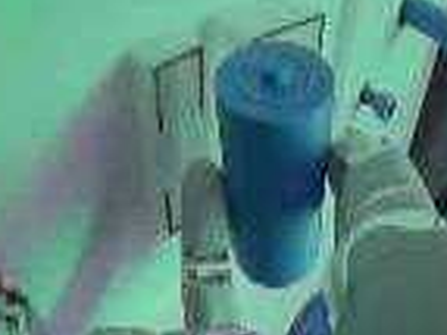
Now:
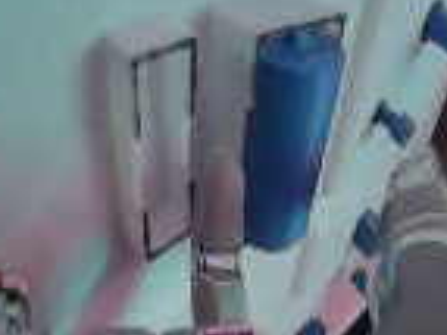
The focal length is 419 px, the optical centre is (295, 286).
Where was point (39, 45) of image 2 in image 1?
[79, 62]
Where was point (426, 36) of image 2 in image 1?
[403, 21]
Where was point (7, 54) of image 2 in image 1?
[55, 71]
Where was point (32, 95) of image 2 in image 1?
[75, 102]
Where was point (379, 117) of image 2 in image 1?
[364, 97]
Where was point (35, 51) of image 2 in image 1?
[77, 67]
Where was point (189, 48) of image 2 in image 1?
[197, 55]
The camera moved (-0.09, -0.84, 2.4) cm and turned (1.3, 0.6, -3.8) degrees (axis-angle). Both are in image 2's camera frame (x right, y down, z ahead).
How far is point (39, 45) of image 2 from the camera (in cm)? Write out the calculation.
In image 1: (79, 62)
Lens distortion: too large to triangulate
Depth by eye: about 7.4 cm
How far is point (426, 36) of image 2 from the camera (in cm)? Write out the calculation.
In image 1: (403, 21)
Lens distortion: too large to triangulate
Depth by eye: about 19.2 cm
